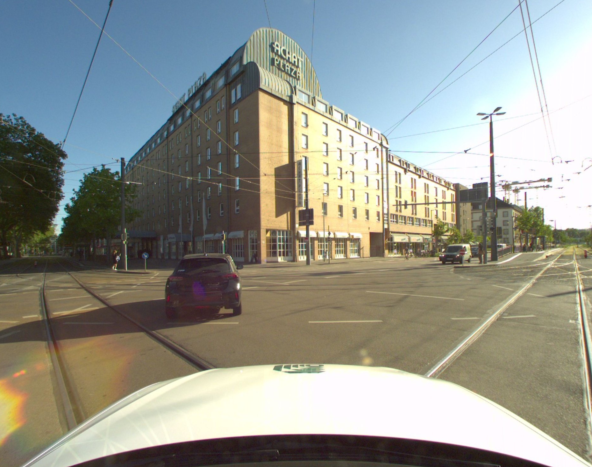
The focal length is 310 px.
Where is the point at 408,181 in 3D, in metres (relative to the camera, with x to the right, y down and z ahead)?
(23.12, -10.39, 64.00)

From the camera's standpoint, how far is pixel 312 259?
132 ft

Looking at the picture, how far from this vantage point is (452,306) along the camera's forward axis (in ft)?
24.9

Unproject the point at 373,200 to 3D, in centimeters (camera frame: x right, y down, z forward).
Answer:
(1321, -550, 5297)

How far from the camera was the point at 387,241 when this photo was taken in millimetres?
57408

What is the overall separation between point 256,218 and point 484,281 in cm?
2540

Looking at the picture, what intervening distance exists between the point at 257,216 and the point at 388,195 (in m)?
31.6

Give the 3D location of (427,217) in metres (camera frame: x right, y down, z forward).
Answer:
(29.97, -3.62, 71.08)

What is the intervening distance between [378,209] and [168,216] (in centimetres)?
3809

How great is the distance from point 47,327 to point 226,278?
394 cm

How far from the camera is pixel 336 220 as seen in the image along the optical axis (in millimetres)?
44344

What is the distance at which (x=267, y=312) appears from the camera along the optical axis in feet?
24.3

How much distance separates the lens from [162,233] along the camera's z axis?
60.1 metres

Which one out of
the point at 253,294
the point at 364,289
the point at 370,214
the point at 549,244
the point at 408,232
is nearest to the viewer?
the point at 253,294

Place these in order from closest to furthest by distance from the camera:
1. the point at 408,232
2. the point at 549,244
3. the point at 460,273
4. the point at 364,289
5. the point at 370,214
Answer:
1. the point at 364,289
2. the point at 460,273
3. the point at 370,214
4. the point at 408,232
5. the point at 549,244

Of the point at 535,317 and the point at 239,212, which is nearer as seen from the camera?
the point at 535,317

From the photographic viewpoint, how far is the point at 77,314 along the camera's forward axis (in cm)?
785

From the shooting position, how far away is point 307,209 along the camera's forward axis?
3379cm

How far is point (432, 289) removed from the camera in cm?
1042

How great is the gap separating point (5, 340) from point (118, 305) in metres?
3.44

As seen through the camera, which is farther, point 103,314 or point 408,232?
point 408,232

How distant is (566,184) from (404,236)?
126 ft

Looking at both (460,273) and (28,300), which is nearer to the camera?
(28,300)
